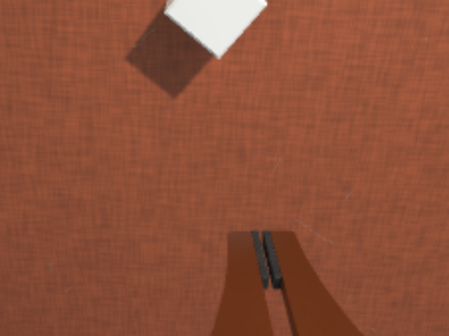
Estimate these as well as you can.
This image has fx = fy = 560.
Which one is farther, camera-wise: the block at [214, 2] or the surface at [165, 110]? Return JSON.
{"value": "surface at [165, 110]"}
Find which of the surface at [44, 273] and the surface at [32, 52] lies farther from the camera. Return JSON.
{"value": "surface at [44, 273]"}
whats closer to the camera the surface at [208, 242] or the surface at [216, 10]
Return JSON.
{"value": "surface at [216, 10]"}
Any idea how far the block at [214, 2] is from the surface at [44, 273], in centimetres? Return JSON.
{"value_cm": 18}
Next, the distance between the surface at [216, 10] and the surface at [165, 110]. I need it in centimetres. Return JSON.
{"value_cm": 7}
How far is the surface at [208, 242] from the surface at [32, 52], in centimetres? Return JSON.
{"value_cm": 14}
